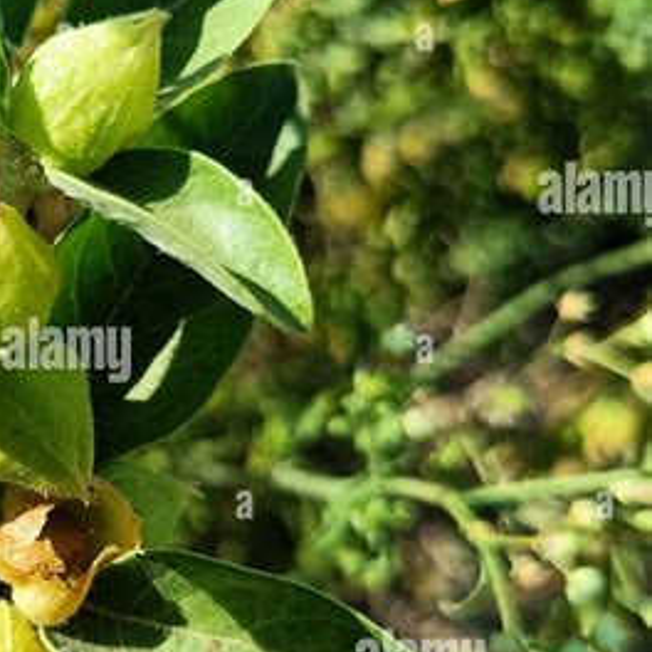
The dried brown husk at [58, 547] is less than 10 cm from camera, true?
nope
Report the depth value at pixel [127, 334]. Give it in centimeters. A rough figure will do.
28 cm
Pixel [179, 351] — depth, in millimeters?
281 mm
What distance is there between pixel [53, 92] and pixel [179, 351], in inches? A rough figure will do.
2 in
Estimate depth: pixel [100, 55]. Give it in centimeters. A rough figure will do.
24 cm
